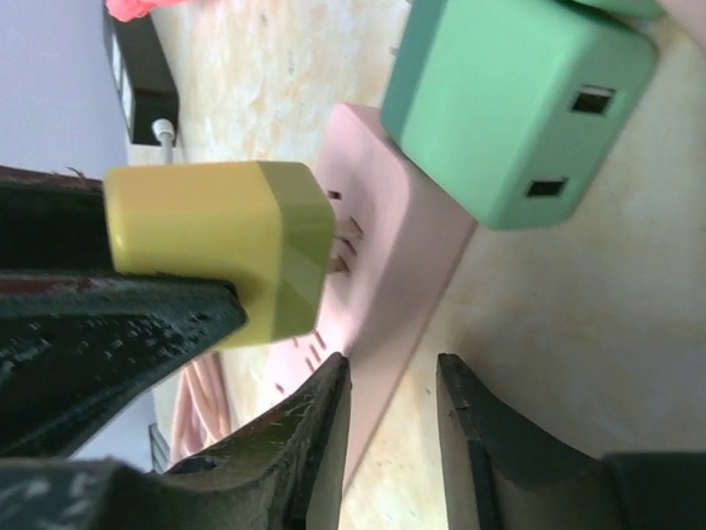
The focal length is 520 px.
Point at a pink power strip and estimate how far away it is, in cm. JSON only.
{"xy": [380, 298], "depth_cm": 13.6}
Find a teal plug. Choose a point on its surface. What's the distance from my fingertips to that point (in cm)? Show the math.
Where the fingertips would meet: pixel (397, 362), depth ≈ 14.9 cm
Teal plug: pixel (522, 71), depth ≈ 8.8 cm
Ahead = object depth - fingertip depth = 8.8 - 14.9 = -6.1 cm
Right of the fingertips ≈ 2.3 cm
Down from the fingertips ≈ -5.7 cm
Distance = sqrt(ahead^2 + right^2 + down^2) = sqrt((-6.1)^2 + 2.3^2 + (-5.7)^2) = 8.7 cm
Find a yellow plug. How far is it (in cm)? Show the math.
Pixel: (231, 220)
Edge pixels: (114, 260), (329, 250)
Size in pixels = sqrt((329 - 114)^2 + (260 - 250)^2) = 215 px
Actual size ≈ 4.2 cm
Depth = focal length * actual size / size in pixels = 520 * 4.2 / 215 = 10.2 cm
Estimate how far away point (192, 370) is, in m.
0.36
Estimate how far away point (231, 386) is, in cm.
35.4
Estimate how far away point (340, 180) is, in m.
0.14
